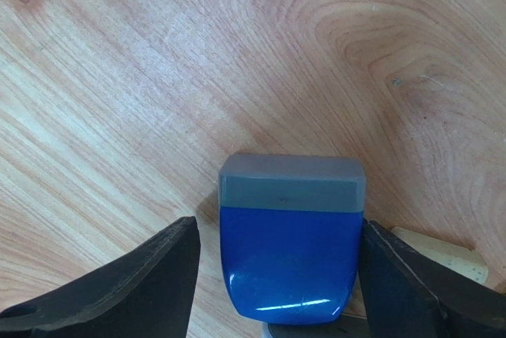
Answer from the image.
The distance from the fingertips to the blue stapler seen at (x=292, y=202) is 2.3 cm.
